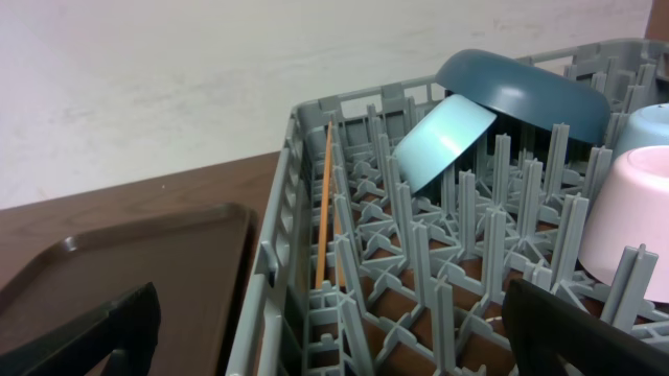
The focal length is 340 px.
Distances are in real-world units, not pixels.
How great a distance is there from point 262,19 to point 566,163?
44.8 centimetres

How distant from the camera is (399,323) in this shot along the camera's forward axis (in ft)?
0.821

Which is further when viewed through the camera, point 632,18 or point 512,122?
point 632,18

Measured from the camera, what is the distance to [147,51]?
525 millimetres

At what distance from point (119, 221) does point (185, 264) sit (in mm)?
199

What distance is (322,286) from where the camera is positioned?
0.301m

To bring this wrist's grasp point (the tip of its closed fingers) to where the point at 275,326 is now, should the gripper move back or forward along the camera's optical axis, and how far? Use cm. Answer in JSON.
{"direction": "forward", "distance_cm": 11.8}

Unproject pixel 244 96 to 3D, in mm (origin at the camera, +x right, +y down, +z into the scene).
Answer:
(-147, -151, 569)

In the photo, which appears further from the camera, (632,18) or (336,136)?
(632,18)

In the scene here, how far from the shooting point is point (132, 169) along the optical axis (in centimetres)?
62.5

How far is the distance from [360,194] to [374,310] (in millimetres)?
170

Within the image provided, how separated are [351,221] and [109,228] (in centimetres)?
37.5

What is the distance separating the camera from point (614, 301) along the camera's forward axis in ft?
0.675

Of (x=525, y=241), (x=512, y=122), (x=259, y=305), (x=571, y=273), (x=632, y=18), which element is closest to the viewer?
(x=259, y=305)

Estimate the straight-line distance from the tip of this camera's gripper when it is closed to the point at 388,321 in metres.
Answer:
0.184

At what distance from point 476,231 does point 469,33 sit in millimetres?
379

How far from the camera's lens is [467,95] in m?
0.346

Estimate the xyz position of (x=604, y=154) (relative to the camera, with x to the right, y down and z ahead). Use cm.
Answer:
(21.9, -2.6, 27.0)

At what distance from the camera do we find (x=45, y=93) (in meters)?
0.549

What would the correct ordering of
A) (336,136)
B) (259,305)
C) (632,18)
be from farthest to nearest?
(632,18) > (336,136) > (259,305)

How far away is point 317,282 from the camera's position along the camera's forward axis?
1.014ft

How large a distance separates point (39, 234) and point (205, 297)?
387mm

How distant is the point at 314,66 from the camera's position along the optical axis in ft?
1.806

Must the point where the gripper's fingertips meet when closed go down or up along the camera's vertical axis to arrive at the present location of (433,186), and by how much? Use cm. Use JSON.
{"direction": "up", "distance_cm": 3.5}

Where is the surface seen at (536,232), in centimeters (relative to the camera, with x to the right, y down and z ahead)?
(19.1, 4.3, 31.3)

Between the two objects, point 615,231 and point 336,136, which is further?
point 336,136

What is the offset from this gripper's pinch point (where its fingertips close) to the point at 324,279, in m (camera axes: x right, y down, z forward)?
(-0.006, 0.052, 0.223)
